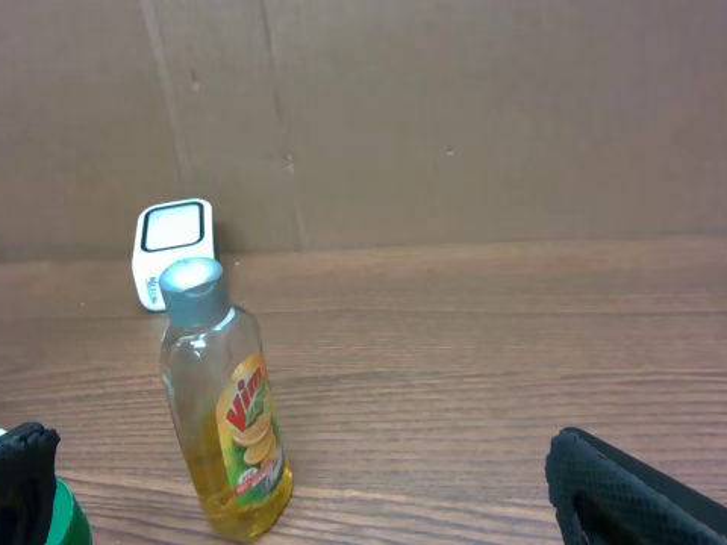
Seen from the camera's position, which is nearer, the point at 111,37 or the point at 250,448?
the point at 250,448

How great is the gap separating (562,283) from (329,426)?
29.3cm

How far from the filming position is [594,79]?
20.78 inches

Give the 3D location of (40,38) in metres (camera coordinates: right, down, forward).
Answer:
(-0.402, -0.292, 0.567)

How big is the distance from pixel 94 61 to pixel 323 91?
0.291 meters

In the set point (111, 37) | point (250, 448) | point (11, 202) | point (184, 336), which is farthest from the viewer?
point (11, 202)

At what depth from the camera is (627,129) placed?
547 millimetres

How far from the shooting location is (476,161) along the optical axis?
0.579 metres

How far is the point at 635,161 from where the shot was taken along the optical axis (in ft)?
1.840

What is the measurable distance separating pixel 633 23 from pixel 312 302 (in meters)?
0.419

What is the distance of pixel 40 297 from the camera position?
590 mm

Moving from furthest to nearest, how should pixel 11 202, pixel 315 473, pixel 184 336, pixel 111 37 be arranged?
pixel 11 202 > pixel 111 37 > pixel 315 473 > pixel 184 336

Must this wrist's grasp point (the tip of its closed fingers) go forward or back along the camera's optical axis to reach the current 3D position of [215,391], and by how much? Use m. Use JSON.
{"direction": "forward", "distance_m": 0.142}

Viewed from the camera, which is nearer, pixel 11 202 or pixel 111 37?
pixel 111 37

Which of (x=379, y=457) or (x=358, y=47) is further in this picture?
(x=358, y=47)

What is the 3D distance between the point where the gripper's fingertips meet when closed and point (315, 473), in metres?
0.246

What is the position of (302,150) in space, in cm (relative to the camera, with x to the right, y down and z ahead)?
(-7.6, -14.9, 59.6)

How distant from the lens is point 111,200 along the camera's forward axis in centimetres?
65.9

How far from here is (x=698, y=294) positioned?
47.9cm

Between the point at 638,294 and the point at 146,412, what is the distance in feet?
1.490

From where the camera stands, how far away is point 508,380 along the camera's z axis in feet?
1.273

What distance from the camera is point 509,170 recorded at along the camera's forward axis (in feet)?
1.901

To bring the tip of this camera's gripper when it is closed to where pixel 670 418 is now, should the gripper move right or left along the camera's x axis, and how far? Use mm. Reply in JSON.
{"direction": "right", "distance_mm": 211}

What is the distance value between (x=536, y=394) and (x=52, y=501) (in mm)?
341

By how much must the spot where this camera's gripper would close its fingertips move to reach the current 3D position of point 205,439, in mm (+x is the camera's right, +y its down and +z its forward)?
(-71, 51, 150)

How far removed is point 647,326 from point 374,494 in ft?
0.930

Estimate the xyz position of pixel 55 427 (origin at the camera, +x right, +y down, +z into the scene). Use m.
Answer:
(-0.248, 0.125, 0.370)
